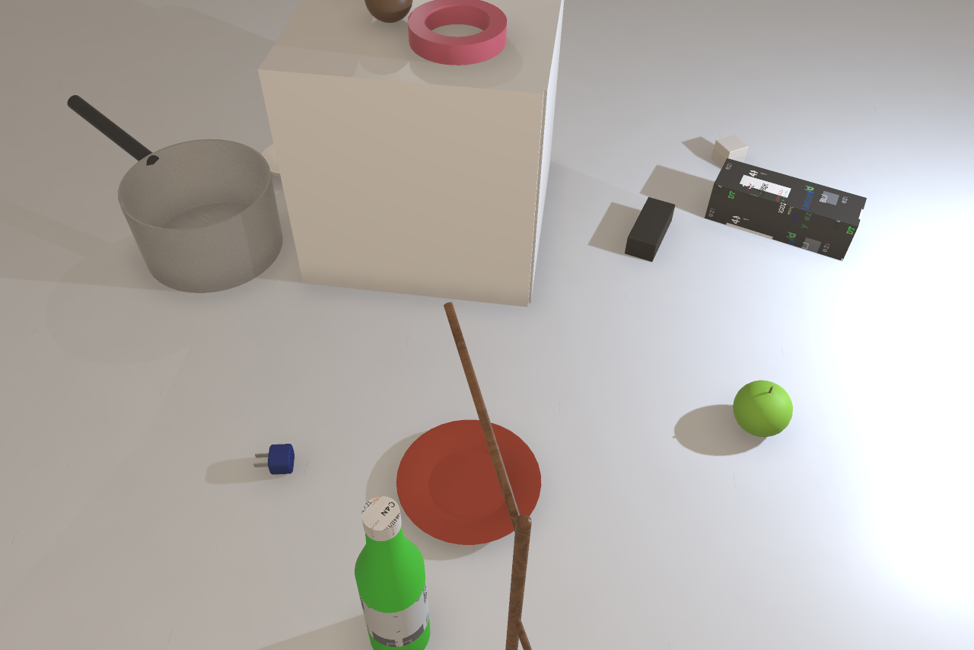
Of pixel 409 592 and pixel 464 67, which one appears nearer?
pixel 409 592

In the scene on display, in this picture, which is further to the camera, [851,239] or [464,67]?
[851,239]

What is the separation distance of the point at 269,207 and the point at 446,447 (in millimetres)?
427

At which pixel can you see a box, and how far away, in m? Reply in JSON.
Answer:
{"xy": [650, 229], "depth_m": 1.168}

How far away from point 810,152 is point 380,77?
0.81 meters

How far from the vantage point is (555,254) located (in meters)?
1.18

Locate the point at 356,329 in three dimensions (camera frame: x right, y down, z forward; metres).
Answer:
(-0.172, 0.007, 1.071)

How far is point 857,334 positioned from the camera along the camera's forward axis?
1079mm

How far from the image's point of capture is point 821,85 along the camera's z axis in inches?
59.13

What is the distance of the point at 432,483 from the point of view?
910 mm

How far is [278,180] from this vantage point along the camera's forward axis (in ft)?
4.22

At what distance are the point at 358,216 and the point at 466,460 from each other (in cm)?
33.8

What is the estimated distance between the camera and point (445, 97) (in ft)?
2.90

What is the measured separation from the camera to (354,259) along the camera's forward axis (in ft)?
3.55

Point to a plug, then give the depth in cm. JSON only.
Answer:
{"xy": [278, 459], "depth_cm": 90.2}

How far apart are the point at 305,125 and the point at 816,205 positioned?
0.71 metres

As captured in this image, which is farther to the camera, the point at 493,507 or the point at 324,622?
the point at 493,507

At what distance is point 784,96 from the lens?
1.48 metres

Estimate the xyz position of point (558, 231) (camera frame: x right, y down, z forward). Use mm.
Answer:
(107, -139, 1211)
